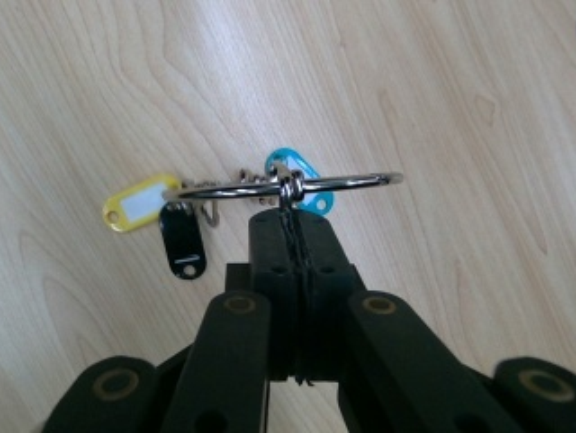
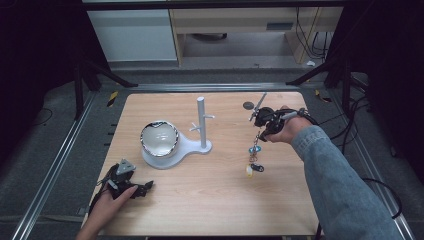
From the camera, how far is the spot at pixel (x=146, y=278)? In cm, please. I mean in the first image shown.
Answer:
Roughly 21.9 centimeters from the viewpoint.
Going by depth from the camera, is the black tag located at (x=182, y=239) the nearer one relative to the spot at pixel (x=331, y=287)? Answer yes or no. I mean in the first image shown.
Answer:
no
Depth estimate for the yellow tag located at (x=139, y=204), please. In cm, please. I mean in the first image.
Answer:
Its depth is about 21.3 centimeters.
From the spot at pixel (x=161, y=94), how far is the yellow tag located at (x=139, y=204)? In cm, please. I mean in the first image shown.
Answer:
Around 6.3 centimeters, point to point.
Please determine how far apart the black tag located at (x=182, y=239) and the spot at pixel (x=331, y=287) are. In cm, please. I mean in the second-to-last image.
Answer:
Best guess: 14.9 centimeters.
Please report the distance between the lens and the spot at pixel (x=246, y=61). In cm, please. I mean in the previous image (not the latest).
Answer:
It's roughly 22.1 centimeters from the lens.
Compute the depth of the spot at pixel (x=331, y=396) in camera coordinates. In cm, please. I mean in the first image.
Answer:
It's roughly 24.9 centimeters from the lens.
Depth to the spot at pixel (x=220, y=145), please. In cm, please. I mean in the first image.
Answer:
It's roughly 22.2 centimeters from the lens.
